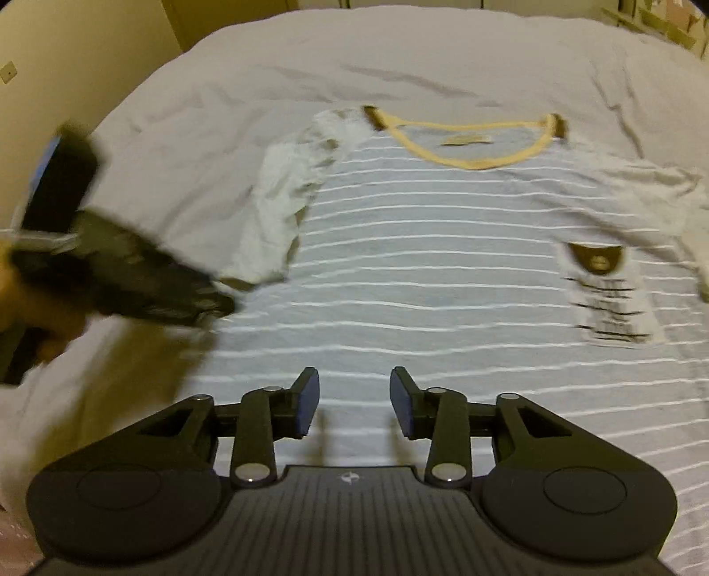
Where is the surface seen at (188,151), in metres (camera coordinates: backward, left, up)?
(-0.317, 0.183, 0.172)

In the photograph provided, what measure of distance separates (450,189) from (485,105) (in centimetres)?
16.3

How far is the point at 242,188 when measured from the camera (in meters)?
0.268

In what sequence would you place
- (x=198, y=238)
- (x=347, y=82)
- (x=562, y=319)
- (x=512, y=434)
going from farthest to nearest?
(x=347, y=82)
(x=198, y=238)
(x=562, y=319)
(x=512, y=434)

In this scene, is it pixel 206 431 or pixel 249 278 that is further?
pixel 249 278

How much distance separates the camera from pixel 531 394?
0.156 meters

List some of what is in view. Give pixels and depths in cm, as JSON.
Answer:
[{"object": "bed sheet", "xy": [443, 53], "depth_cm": 37.5}]

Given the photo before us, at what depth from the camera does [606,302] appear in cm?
17.4

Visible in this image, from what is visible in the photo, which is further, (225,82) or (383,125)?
(225,82)

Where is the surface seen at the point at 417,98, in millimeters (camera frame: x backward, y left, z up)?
(-317, -77, 229)

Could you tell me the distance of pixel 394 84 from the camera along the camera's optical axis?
338 mm

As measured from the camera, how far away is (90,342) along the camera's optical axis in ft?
0.700

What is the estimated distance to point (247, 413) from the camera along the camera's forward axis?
82 mm

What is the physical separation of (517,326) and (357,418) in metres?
0.106

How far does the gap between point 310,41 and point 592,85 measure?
0.465 meters

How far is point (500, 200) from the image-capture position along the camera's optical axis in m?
0.229

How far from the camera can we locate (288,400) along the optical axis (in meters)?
0.099

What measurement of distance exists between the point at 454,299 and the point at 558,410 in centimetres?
9.1
